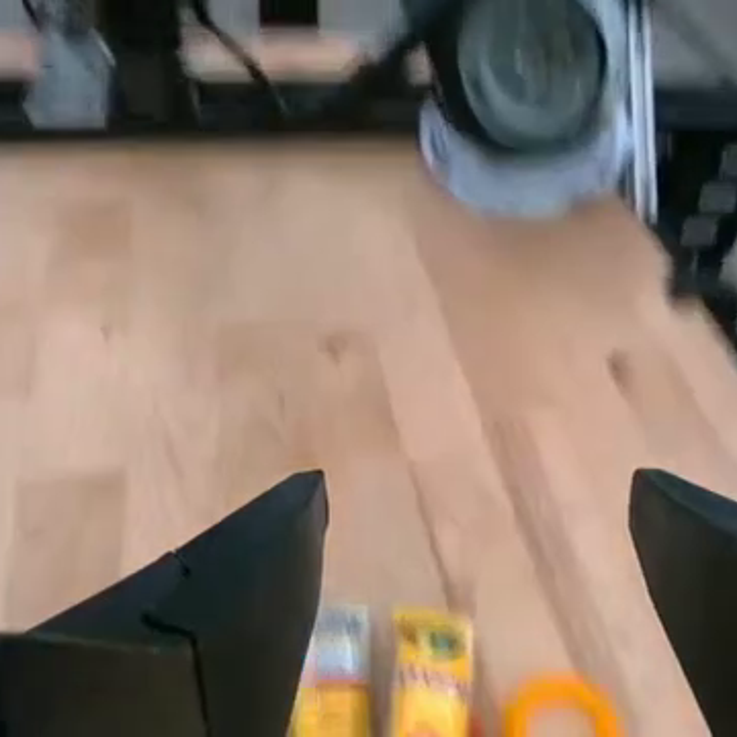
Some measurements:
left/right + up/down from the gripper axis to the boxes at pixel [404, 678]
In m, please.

0.017 to the left, 0.139 down

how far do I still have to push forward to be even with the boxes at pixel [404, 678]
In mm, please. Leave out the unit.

100

